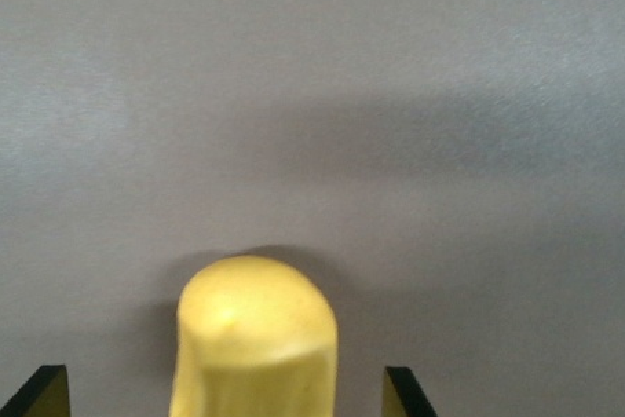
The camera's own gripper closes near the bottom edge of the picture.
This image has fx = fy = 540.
### In tool terms, how much left/right and up/down until the tool tip points at the yellow potato? Reply in plain English.
The move is 0.9 cm right and 1.1 cm up.

